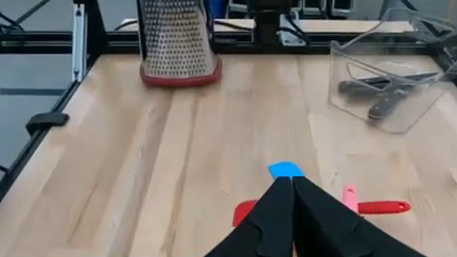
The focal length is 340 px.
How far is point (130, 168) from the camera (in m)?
0.490
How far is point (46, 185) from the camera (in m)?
0.464
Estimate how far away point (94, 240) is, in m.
0.400
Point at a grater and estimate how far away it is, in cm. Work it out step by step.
Location: (180, 60)
Edge pixels: (138, 14), (206, 8)
Size in the image = sqrt((206 - 138)**2 + (14 - 8)**2) = 68 px
Actual size ~ 11.8 cm
Distance = focal length * actual size / size in the image = 340 * 11.8 / 68 = 59.0 cm
